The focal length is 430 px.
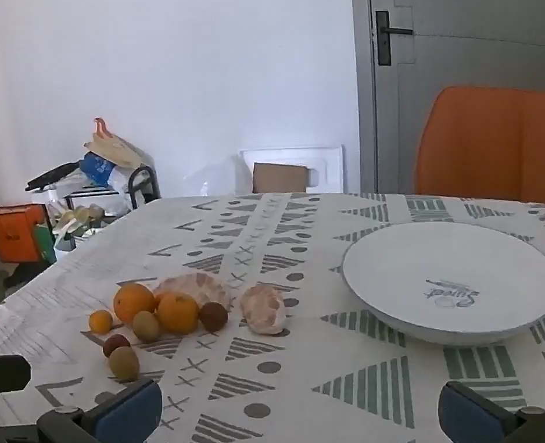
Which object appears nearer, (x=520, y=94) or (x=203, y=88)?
(x=520, y=94)

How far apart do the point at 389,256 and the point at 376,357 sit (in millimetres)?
138

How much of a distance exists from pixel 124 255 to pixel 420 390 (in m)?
0.419

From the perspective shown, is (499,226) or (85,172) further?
(85,172)

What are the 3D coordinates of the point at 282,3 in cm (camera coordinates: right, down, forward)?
(3.1, -94.1, 169.6)

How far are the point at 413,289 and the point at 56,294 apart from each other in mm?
408

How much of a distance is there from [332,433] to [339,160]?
5.499 feet

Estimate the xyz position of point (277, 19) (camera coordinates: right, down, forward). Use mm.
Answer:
(11, -874, 1730)

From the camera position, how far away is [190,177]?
197.8 centimetres

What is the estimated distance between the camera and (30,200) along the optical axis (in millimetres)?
2385

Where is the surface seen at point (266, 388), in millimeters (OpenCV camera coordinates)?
(-5, 123, 305)

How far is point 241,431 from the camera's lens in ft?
0.876

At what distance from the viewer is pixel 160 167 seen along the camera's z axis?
212.9cm

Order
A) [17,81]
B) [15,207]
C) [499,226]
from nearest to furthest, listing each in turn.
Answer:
[499,226], [17,81], [15,207]

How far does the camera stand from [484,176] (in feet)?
2.666

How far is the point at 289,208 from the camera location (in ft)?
2.130

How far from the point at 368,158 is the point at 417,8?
0.694 m

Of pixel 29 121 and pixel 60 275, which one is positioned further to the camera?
pixel 29 121

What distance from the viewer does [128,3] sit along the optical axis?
6.072ft

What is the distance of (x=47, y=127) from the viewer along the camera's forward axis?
2.209 meters

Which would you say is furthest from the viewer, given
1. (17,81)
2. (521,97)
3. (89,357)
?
(17,81)

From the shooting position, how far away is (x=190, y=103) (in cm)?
197.1

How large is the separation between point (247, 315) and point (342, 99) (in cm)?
156.1
